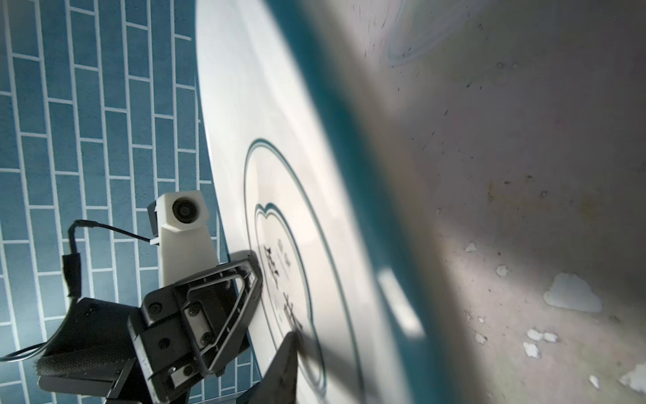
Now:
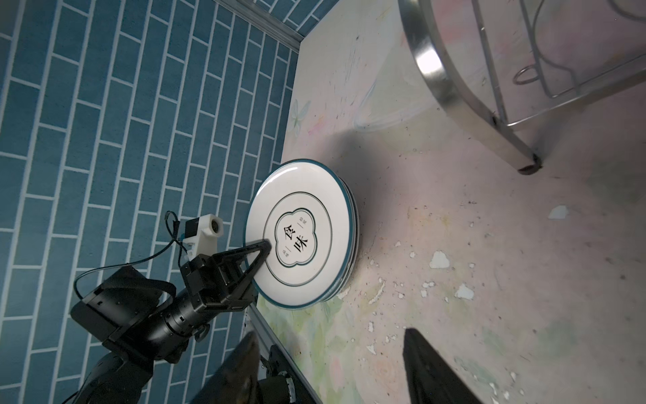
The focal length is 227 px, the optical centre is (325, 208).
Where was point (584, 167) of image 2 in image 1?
out of view
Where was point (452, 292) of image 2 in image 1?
[612, 372]
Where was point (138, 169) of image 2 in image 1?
[170, 168]
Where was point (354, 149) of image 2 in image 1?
[390, 97]
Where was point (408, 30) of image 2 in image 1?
out of view
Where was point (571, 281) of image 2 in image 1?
out of view
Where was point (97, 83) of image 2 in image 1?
[117, 86]
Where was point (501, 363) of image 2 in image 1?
out of view
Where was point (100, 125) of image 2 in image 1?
[129, 130]
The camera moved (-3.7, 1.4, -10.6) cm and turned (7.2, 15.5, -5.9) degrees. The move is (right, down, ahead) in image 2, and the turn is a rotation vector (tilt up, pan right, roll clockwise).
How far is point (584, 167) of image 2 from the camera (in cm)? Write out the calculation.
Match in image 1: out of view, so can't triangulate
Estimated depth ~ 16.3 cm
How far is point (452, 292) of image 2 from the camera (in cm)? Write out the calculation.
Match in image 1: (612, 372)
Lens distortion: small, but non-square pixels can throw off triangulation
Estimated depth ~ 22.3 cm
